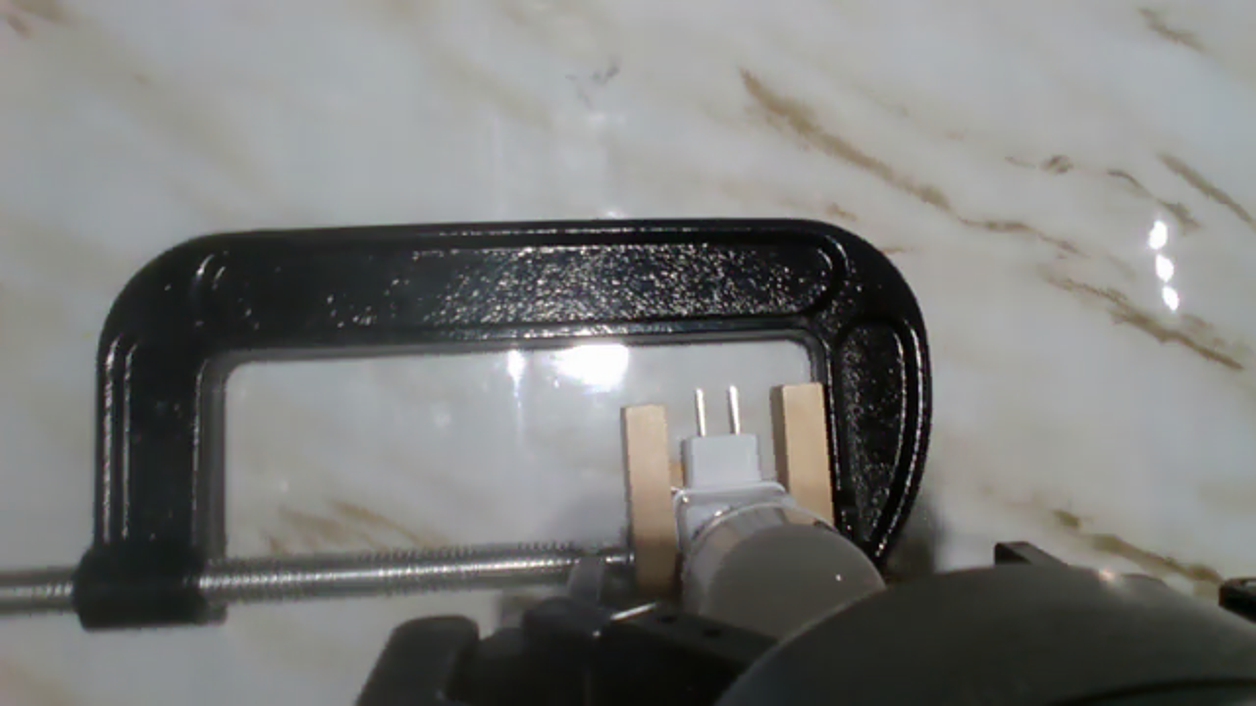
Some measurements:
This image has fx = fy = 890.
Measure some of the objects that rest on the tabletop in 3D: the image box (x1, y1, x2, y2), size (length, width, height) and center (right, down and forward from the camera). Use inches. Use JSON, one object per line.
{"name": "black C-clamp", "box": [73, 220, 930, 628], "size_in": [11.6, 5.1, 1.0], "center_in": [-1.5, 0.6, 12.6]}

